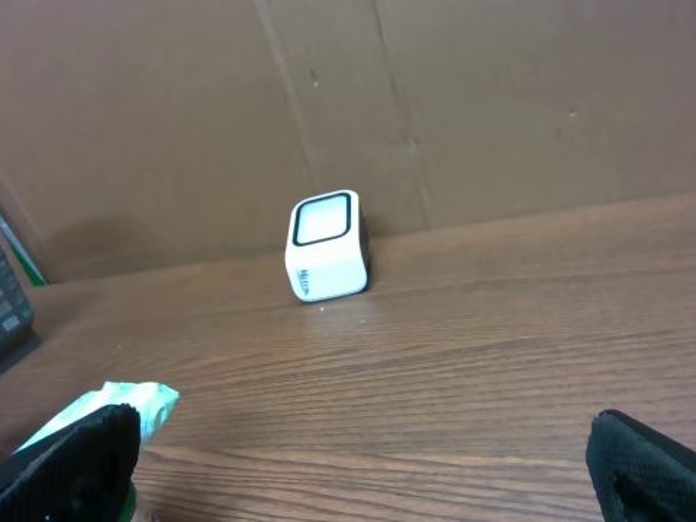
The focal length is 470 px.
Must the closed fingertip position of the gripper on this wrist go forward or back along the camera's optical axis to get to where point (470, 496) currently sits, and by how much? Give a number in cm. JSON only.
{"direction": "forward", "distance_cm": 18.2}

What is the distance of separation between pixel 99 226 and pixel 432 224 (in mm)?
603

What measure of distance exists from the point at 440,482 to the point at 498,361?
116mm

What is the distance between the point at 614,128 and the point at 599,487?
53.1 cm

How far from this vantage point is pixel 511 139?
557 millimetres

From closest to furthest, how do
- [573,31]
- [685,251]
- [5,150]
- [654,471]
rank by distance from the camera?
[654,471]
[685,251]
[573,31]
[5,150]

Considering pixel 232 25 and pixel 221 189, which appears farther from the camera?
pixel 221 189

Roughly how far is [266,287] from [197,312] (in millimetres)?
95

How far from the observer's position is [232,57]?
62.1cm

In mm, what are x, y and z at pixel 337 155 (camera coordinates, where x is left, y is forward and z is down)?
(14, 640, -143)

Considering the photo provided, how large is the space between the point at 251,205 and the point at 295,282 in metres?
0.231

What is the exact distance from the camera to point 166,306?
67.5 cm

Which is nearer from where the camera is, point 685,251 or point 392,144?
point 685,251

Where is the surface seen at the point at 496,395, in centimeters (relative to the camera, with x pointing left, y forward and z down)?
(-10.9, 34.1, 9.8)

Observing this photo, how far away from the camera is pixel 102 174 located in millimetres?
797

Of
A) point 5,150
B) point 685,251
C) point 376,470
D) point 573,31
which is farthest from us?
point 5,150

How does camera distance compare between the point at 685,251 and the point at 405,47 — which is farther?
the point at 405,47

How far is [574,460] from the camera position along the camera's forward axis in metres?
0.275

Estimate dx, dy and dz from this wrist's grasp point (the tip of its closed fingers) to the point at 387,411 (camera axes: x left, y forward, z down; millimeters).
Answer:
(-27, 265, 80)

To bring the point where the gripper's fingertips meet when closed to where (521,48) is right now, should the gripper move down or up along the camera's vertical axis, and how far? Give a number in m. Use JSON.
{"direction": "up", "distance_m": 0.269}

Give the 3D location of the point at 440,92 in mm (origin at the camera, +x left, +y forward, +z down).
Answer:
(-110, 557, -202)

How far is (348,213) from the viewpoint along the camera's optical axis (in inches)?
22.00

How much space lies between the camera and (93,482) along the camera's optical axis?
8.3cm

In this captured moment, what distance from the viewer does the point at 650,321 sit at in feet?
1.171

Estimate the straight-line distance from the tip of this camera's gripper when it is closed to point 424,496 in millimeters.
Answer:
225

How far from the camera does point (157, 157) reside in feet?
2.435

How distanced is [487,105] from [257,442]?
1.442 feet
